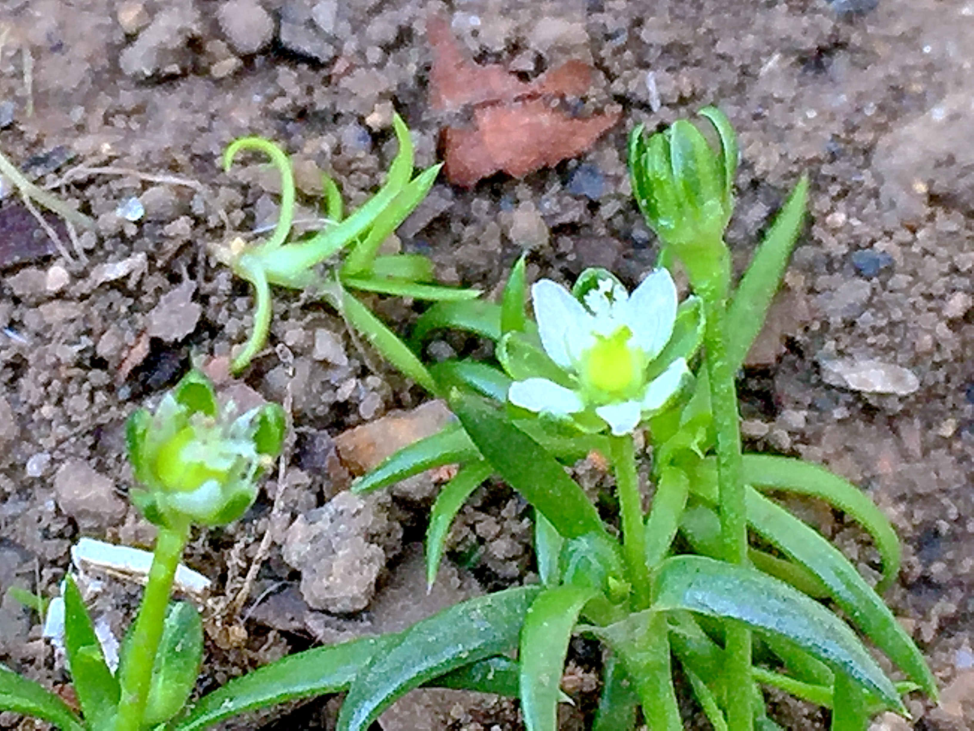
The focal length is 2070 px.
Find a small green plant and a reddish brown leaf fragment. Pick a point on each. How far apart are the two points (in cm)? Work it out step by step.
Small green plant: pixel (343, 244), depth: about 9.5 cm
Reddish brown leaf fragment: pixel (518, 140), depth: about 10.1 cm
Difference across the image: about 1.0 cm
Depth difference = 10.1 - 9.5 = 0.6 cm
Distance = sqrt(difference across the image^2 + depth difference^2) = sqrt(1.0^2 + 0.6^2) = 1.2 cm
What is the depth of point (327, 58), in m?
0.103
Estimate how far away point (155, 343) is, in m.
0.096
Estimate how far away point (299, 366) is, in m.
0.096
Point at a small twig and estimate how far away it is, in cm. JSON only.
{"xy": [277, 499], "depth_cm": 9.2}
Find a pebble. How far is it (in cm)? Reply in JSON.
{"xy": [390, 435], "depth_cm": 9.4}
